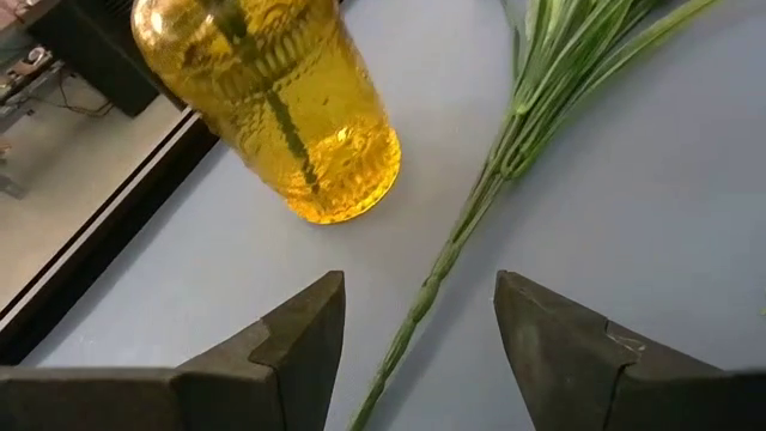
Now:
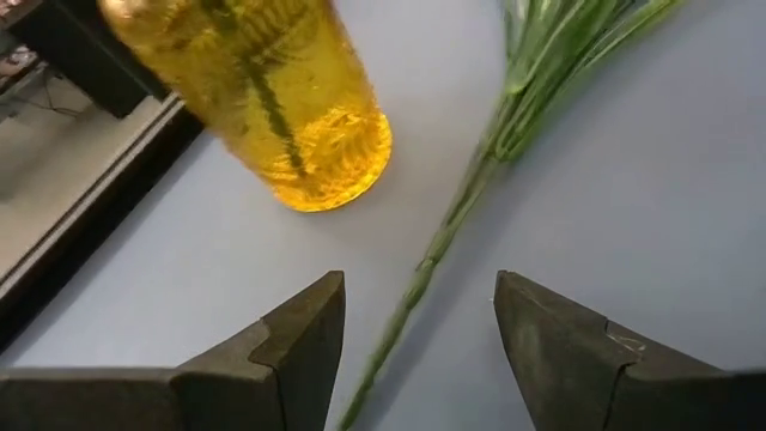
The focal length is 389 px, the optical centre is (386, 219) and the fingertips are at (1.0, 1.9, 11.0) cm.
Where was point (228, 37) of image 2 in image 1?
[248, 66]
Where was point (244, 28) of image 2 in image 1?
[264, 57]
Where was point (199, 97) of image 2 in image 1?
[219, 119]
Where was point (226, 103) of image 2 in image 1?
[245, 127]
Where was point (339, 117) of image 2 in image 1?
[351, 137]
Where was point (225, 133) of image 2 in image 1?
[242, 150]
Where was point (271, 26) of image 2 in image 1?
[288, 57]
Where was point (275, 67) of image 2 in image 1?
[291, 92]
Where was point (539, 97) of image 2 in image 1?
[543, 119]
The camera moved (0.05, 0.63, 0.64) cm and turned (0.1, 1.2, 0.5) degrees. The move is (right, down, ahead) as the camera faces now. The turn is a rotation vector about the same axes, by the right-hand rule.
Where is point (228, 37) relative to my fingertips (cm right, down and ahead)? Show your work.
Match in image 1: (248, 66)
Lens distortion: small
With the camera's turn undone = (248, 66) rotated by (-0.1, -1.2, -0.5) degrees = (238, 67)
Parallax in y = 67 - 37 = 30 px
Pixels from centre = 67 - 219 = -152 px
Depth = (focal length * move down - pixels from centre * move ahead) / parallax = (389 * 0.63 - (-152) * 0.64) / 30 = (245.07 - (-97.28)) / 30 = 342.35 / 30 = 11.4 cm
Right of the camera = (x - centre x) * depth / focal length = (228 - 386) * 11.4 / 389 = -4.6 cm
Down from the camera = (y - centre y) * depth / focal length = (37 - 219) * 11.4 / 389 = -5.3 cm
Offset = (right, down, depth) - fingertips = (-4.6, -5.3, 11.4) - (1.0, 1.9, 11.0) = (-5.6, -7.2, 0.4) cm
Would closing now pinch that exact spot? no
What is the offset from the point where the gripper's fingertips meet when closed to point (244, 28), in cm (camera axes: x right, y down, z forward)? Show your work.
Match in image 1: (264, 57)
Lens distortion: small
With the camera's turn undone = (264, 57) rotated by (-0.1, -1.2, -0.5) degrees = (254, 58)
Parallax in y = 58 - 28 = 30 px
Pixels from centre = 58 - 219 = -161 px
Depth = (focal length * move down - pixels from centre * move ahead) / parallax = (389 * 0.63 - (-161) * 0.64) / 30 = (245.07 - (-103.04)) / 30 = 348.11 / 30 = 11.6 cm
Right of the camera = (x - centre x) * depth / focal length = (244 - 386) * 11.6 / 389 = -4.2 cm
Down from the camera = (y - centre y) * depth / focal length = (28 - 219) * 11.6 / 389 = -5.7 cm
Offset = (right, down, depth) - fingertips = (-4.2, -5.7, 11.6) - (1.0, 1.9, 11.0) = (-5.2, -7.6, 0.6) cm
Would closing now pinch that exact spot? no
